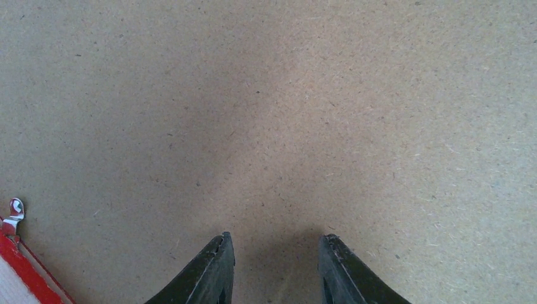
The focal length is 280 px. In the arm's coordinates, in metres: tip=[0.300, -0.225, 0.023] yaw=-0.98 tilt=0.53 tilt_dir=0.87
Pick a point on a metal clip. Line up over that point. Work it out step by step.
Metal clip: at (19, 215)
Spot straight below the gripper: (281, 238)
Error right in the image ≈ -0.130 m
Error up in the image ≈ 0.007 m
Image right, in the arm's axes = (cos(yaw), sin(yaw)) = (cos(-0.98), sin(-0.98)) = (0.557, -0.830)
Image up, in the arm's axes = (-sin(yaw), cos(yaw)) = (0.830, 0.557)
Move = error right × image right + error up × image up = -0.130 × (0.557, -0.830) + 0.007 × (0.830, 0.557) = (-0.067, 0.112) m
Goal = tip + move = (0.300, -0.225) + (-0.067, 0.112) = (0.233, -0.113) m
Length of the move = √((-0.067)² + 0.112²) = 0.131 m
Lined up before the move (within 0.02 m)? 0.131 ≥ 0.02, so no
